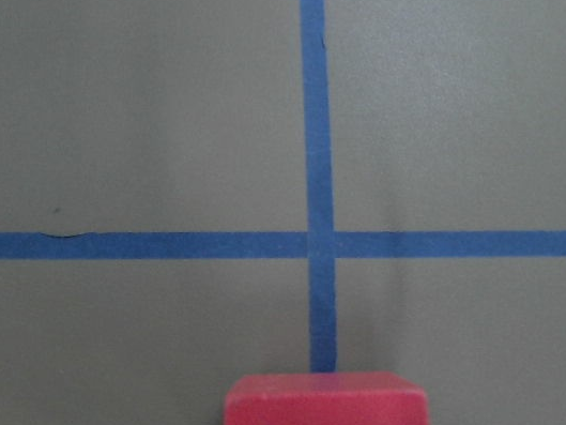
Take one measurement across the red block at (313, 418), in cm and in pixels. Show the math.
Actual size ≈ 5.4 cm
Endpoints: (225, 418), (427, 418)
Apparent size = 427 - 225 = 202 px
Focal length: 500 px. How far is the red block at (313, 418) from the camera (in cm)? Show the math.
Distance from the camera = focal length * actual size / apparent size = 500 * 5.4 / 202 = 13.4 cm
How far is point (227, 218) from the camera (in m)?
0.189
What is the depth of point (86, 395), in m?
0.176
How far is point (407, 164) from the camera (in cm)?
19.4
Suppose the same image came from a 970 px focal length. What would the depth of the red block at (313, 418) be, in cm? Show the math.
Distance from the camera = focal length * actual size / apparent size = 970 * 5.4 / 202 = 25.9 cm
